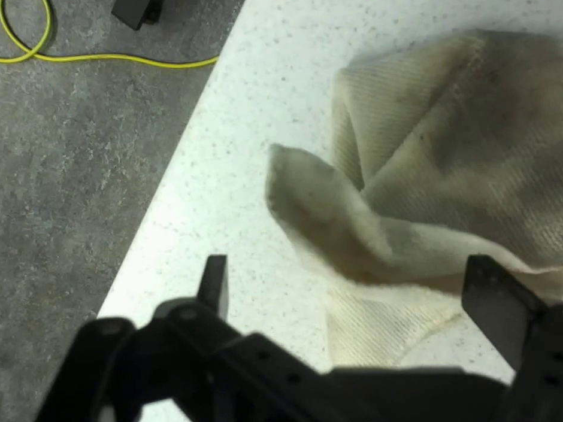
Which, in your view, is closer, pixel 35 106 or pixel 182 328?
pixel 182 328

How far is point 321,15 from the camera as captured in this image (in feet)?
0.61

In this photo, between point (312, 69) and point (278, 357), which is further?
point (312, 69)

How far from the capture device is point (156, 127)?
45.40 inches

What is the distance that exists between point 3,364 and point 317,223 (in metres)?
1.87

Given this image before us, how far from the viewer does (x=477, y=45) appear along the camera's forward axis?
0.574 ft

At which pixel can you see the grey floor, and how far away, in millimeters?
[54,176], 1269 millimeters

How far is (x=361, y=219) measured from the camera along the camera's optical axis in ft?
0.57

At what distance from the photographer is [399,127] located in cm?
19.3

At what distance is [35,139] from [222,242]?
4.025 feet

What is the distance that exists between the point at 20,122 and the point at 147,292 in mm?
1210

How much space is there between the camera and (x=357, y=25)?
186 millimetres

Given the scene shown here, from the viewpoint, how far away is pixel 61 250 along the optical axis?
1360 mm

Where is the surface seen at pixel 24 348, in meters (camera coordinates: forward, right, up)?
(1.554, -0.938, -0.503)

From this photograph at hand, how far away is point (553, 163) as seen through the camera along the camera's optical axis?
18.3cm

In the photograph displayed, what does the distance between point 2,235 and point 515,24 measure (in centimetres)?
157.3

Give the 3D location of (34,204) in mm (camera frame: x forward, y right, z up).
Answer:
(1317, -762, 20)

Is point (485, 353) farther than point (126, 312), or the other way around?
point (126, 312)
